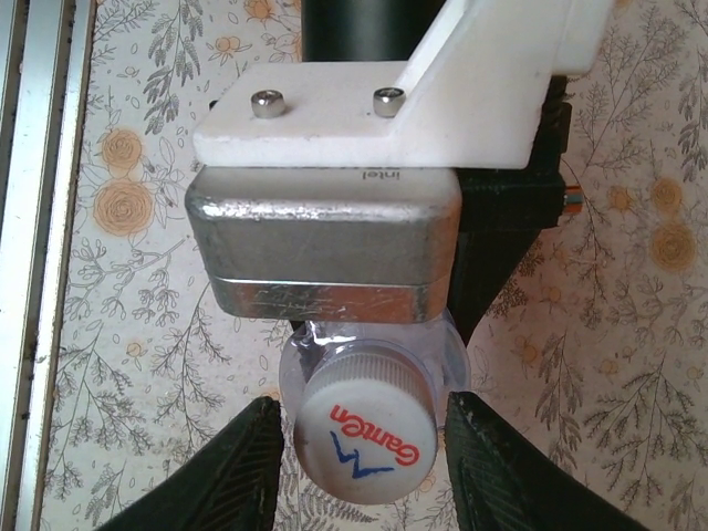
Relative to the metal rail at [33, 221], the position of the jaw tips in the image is lower.
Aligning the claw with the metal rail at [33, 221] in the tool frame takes 9 in to the left and 1 in down.
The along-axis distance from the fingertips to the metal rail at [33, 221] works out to 8 in.
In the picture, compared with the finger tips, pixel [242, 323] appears higher.
